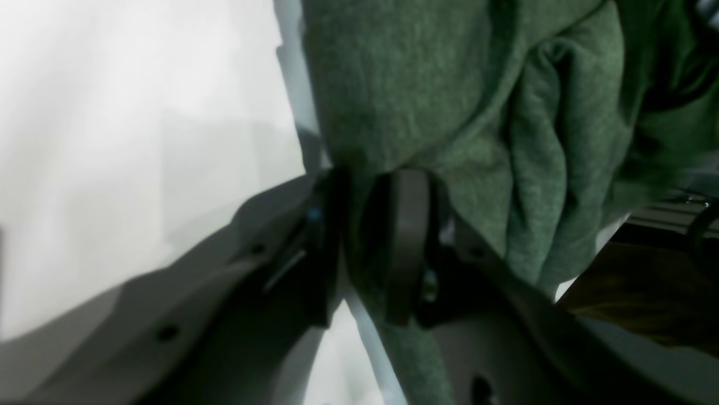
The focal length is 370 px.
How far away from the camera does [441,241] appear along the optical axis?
0.085m

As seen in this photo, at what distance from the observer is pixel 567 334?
0.195 feet

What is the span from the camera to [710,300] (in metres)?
0.620

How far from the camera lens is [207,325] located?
0.205ft

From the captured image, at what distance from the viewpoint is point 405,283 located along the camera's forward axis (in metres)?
0.093

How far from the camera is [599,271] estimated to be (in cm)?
74.3

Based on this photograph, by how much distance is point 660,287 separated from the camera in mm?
672

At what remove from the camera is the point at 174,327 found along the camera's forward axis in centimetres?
6.2
